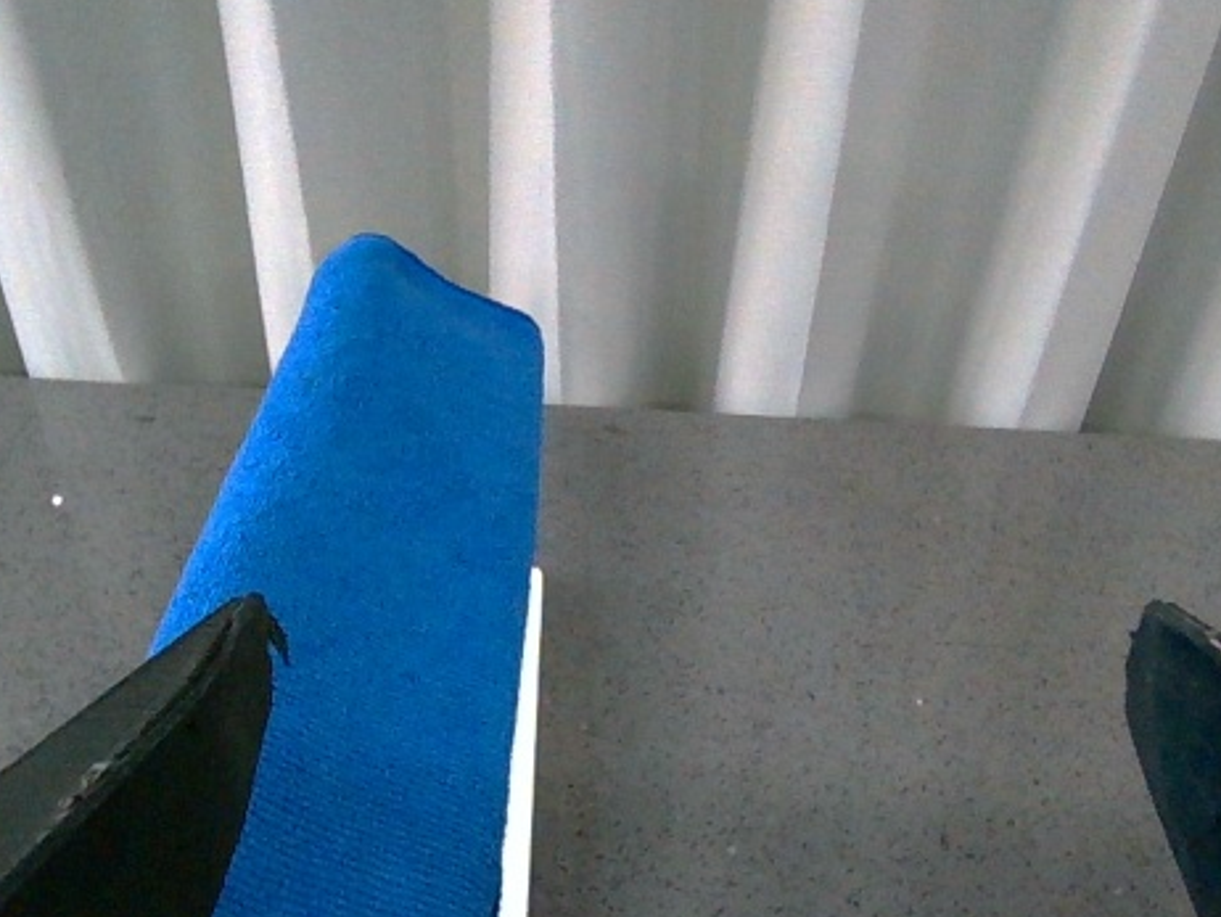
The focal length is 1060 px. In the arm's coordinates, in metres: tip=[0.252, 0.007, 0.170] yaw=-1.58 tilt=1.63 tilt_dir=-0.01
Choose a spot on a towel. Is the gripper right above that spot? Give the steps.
Towel: pixel (371, 643)
Going straight down, the gripper lands: below the image
Offset right in the image ≈ -0.059 m
Offset up in the image ≈ 0.122 m
Image right, in the arm's axes = (cos(yaw), sin(yaw)) = (cos(-1.58), sin(-1.58)) = (-0.009, -1.000)
Image up, in the arm's axes = (-sin(yaw), cos(yaw)) = (1.000, -0.009)
Move = offset right × image right + offset up × image up = -0.059 × (-0.009, -1.000) + 0.122 × (1.000, -0.009) = (0.123, 0.058) m
Target = tip + move = (0.252, 0.007) + (0.123, 0.058) = (0.375, 0.065) m
Distance to move = √(0.123² + 0.058²) = 0.136 m
Lined up (within 0.02 m)? 0.136 ≥ 0.02, so no
